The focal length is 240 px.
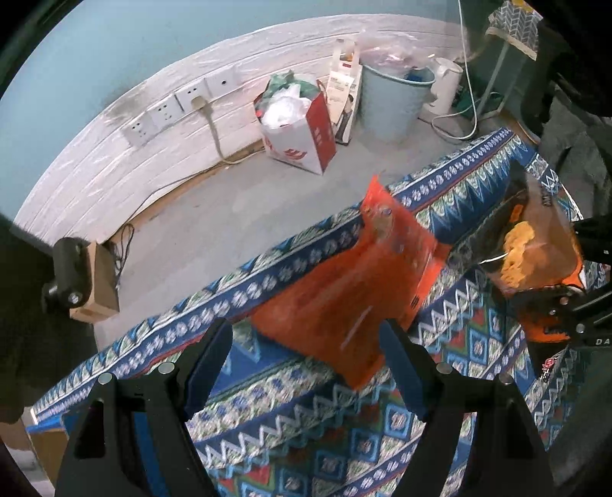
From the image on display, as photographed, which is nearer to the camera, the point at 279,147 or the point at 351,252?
the point at 351,252

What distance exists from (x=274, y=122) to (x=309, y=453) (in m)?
0.572

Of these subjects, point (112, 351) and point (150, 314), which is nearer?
point (112, 351)

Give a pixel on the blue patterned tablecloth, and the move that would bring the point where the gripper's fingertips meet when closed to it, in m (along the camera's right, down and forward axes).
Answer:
(306,439), offset (0.002, 0.114, 0.019)

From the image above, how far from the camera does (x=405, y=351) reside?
0.080 meters

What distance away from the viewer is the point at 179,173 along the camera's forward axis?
64.9 cm

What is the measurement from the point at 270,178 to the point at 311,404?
65.9 cm

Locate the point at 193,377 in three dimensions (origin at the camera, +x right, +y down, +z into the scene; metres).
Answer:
(-0.039, 0.042, 0.068)

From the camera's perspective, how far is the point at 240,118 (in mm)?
601

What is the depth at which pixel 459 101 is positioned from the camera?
728 millimetres

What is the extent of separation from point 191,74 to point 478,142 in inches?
24.54

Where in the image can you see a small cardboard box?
[100,283]

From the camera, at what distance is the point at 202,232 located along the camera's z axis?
65.6 cm

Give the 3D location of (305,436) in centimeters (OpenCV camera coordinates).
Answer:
(0.1, 14.6, 15.1)

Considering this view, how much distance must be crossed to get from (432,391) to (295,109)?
1.829 feet

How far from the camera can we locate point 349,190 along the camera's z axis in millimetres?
670

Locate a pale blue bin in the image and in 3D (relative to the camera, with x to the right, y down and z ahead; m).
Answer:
(389, 103), at (0.255, -0.463, 0.557)

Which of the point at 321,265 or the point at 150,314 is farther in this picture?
the point at 150,314

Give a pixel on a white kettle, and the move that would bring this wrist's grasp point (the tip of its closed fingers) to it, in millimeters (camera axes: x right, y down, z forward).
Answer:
(443, 88), offset (564, -720, 506)

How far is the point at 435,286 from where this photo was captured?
0.640 feet

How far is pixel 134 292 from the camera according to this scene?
0.604 metres
